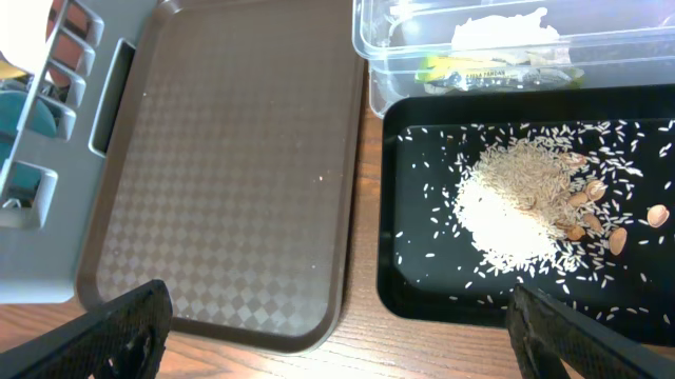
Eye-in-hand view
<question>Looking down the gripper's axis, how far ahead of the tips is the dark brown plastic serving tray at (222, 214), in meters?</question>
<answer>0.245</answer>
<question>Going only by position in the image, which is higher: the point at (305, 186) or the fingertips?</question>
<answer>the point at (305, 186)</answer>
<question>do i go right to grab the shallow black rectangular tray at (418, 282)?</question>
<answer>yep</answer>
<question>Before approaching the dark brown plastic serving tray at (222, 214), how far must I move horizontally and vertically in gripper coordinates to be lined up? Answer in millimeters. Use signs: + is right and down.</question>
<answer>[-120, 104]</answer>
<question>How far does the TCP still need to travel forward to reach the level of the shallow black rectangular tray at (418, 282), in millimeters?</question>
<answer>165</answer>
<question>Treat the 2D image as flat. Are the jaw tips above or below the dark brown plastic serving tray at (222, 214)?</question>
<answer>below</answer>
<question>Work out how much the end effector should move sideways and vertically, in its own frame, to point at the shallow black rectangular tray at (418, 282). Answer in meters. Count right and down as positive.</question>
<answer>[0.072, 0.128]</answer>
